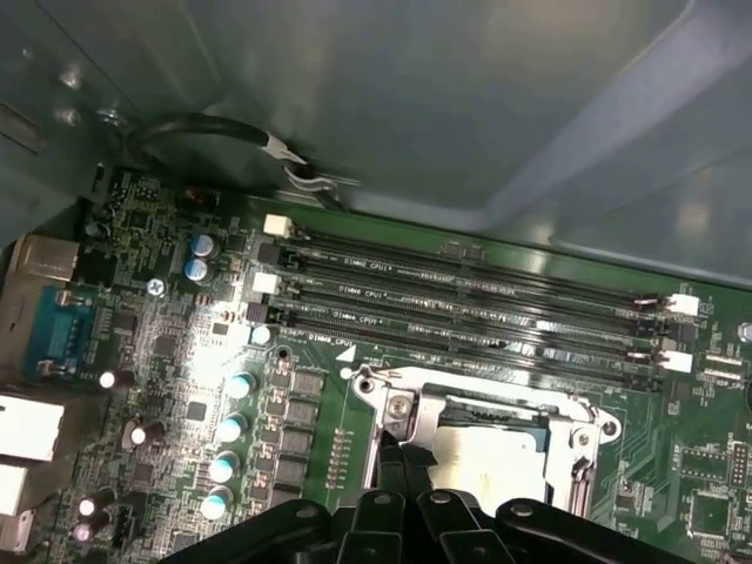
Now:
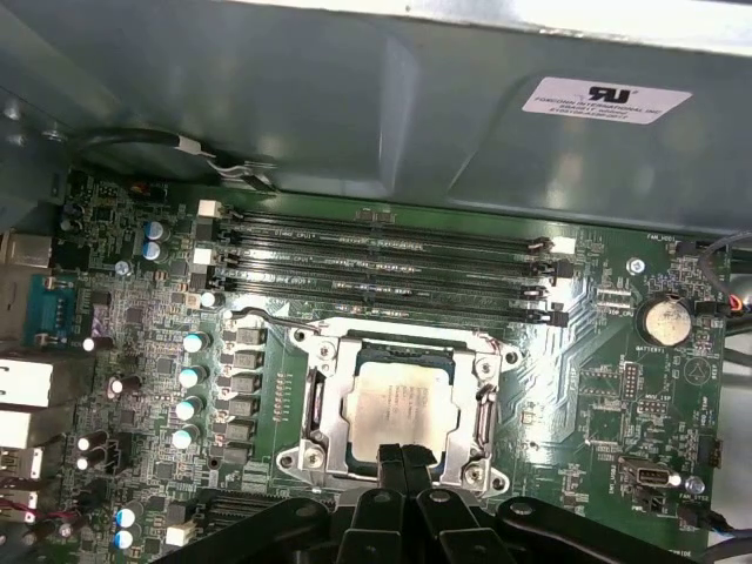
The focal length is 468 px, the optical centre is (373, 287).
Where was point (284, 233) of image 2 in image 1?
[357, 262]
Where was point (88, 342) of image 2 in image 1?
[108, 377]
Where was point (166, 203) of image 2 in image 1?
[216, 214]
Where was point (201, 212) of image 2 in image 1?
[267, 229]
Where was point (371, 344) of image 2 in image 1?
[451, 402]
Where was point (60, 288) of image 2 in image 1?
[75, 305]
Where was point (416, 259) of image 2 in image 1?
[508, 305]
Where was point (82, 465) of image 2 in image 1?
[83, 536]
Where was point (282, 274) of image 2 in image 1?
[350, 310]
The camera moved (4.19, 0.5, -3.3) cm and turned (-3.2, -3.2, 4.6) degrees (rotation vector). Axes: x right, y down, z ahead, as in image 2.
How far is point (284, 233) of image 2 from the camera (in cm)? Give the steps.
Match in image 1: (357, 262)
Lens distortion: small
With the camera's turn undone = (357, 262) rotated by (3.2, 3.2, -4.6) degrees = (380, 236)
Disparity in x = 380 − 284 = 96 px
Pixels from centre = 380 − 373 = 7 px
Depth = (focal length × move right − pixels from centre × move ahead) / disparity = (468 × 4.19 − 7 × (-3.3)) / 96 = (1960.92 − (-23.1)) / 96 = 1984.02 / 96 = 20.7 cm
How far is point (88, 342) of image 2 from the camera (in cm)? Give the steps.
Match in image 1: (108, 377)
Lens distortion: small
With the camera's turn undone = (108, 377) rotated by (3.2, 3.2, -4.6) degrees = (151, 367)
Disparity in x = 151 − 88 = 63 px
Pixels from centre = 151 − 373 = -222 px
Depth = (focal length × move right − pixels from centre × move ahead) / disparity = (468 × 4.19 − (-222) × (-3.3)) / 63 = (1960.92 − 732.6) / 63 = 1228.32 / 63 = 19.5 cm
